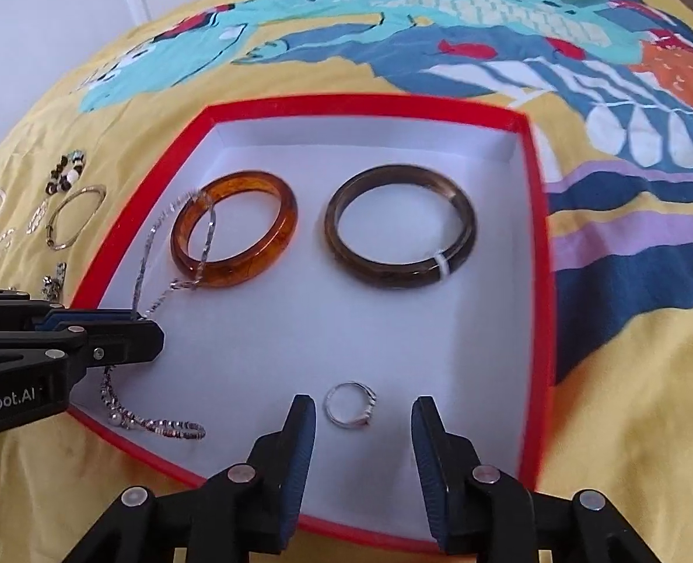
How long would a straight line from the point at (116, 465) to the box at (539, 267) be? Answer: 20.3 cm.
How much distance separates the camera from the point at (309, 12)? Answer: 43.3 cm.
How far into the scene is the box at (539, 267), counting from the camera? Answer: 12.4 cm.
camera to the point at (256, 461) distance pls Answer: 8.2 cm.
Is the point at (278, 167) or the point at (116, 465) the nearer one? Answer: The point at (116, 465).
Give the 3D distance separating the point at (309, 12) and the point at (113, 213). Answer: 42.7 cm.
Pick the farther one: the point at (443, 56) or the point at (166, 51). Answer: The point at (166, 51).
